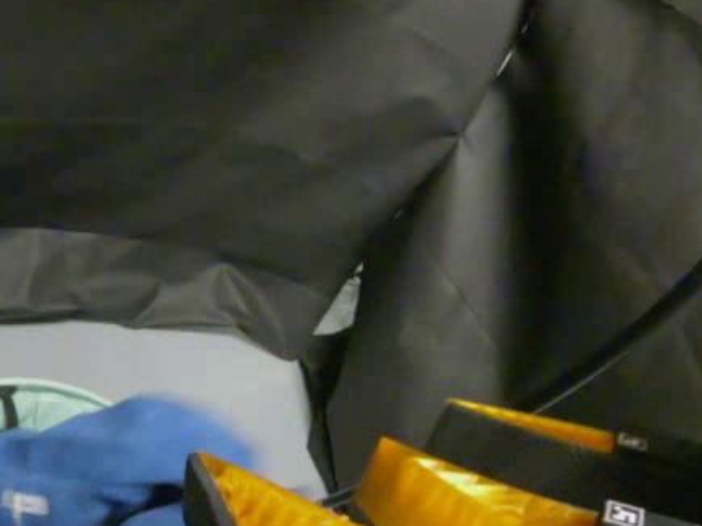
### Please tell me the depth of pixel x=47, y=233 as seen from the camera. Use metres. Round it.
0.70 m

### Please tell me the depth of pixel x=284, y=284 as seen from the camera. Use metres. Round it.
1.00 m

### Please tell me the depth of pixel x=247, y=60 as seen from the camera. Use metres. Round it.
0.63 m

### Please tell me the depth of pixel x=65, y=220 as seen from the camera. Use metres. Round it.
0.67 m

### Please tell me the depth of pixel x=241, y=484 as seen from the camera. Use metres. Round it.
0.13 m

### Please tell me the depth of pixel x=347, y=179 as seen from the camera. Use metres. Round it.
0.86 m

